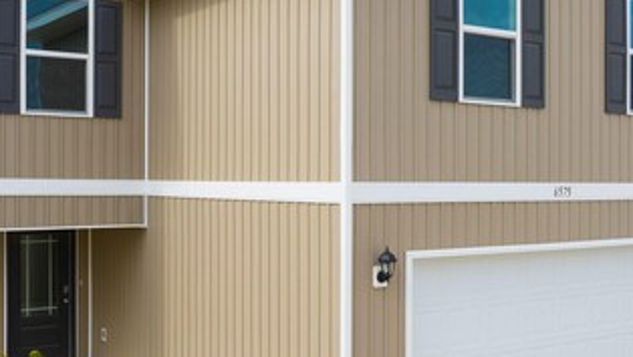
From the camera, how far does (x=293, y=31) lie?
26.2ft

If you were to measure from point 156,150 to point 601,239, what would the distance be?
5.14 meters

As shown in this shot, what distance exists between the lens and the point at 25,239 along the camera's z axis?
11536mm

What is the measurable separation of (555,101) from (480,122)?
1.10 m

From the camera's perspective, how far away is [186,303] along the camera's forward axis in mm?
9769

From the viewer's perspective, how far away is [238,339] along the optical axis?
29.0 feet

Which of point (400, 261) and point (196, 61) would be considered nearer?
point (400, 261)

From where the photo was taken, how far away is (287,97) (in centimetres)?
809

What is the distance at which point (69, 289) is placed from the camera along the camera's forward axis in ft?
39.0

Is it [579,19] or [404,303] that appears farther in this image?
[579,19]

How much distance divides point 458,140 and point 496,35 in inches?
44.5

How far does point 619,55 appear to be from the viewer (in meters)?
9.63

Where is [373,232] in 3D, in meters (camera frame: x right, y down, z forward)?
(0.49, 0.46, 7.59)

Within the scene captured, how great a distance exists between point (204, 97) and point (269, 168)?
1544mm

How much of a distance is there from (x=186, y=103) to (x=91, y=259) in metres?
3.17

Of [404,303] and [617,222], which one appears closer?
[404,303]

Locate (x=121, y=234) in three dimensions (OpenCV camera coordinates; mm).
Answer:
(-2443, 704, 11165)

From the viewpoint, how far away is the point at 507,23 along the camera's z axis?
854 centimetres

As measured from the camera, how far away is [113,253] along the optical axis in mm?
11342

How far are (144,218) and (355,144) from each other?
408cm

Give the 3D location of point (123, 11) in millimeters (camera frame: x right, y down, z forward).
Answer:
(-2325, -2021, 10591)
